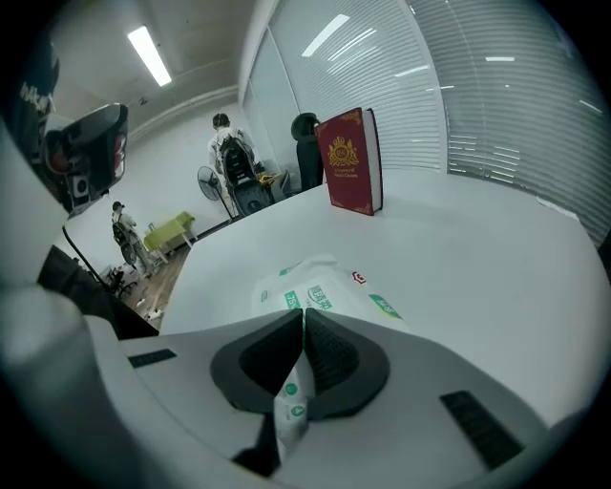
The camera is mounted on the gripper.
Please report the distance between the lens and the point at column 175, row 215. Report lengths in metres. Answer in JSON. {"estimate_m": 2.72}
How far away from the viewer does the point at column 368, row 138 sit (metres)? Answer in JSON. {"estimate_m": 0.23}
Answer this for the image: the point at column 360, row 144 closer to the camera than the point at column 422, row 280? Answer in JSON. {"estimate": false}
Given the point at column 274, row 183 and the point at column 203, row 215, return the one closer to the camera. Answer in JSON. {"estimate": "point at column 274, row 183"}
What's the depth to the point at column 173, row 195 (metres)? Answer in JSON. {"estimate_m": 2.57}
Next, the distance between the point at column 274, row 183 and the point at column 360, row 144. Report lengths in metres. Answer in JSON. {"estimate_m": 1.93}
